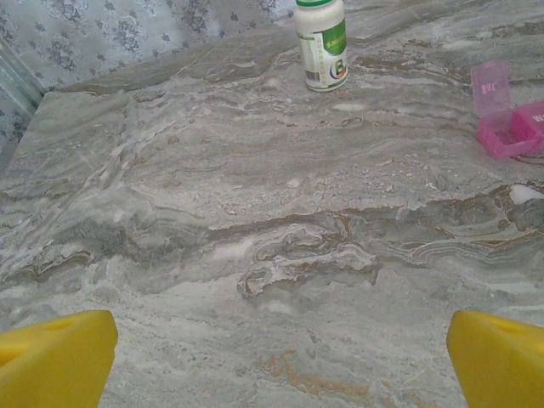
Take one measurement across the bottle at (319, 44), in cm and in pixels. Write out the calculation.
Actual span ≈ 4.7 cm
Endpoints: (300, 46), (346, 43)
Span in the image = √((346 − 300)² + (46 − 43)²) = 46 px
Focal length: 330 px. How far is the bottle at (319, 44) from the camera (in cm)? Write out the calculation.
Distance from the camera = focal length × actual span ÷ span in the image = 330 × 4.7 ÷ 46 = 33.7 cm
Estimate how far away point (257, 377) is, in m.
0.212
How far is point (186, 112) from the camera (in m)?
0.417
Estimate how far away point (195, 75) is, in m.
0.471
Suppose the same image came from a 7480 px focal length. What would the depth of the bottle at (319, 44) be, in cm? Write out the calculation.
Distance from the camera = focal length × actual span ÷ span in the image = 7480 × 4.7 ÷ 46 = 764.3 cm
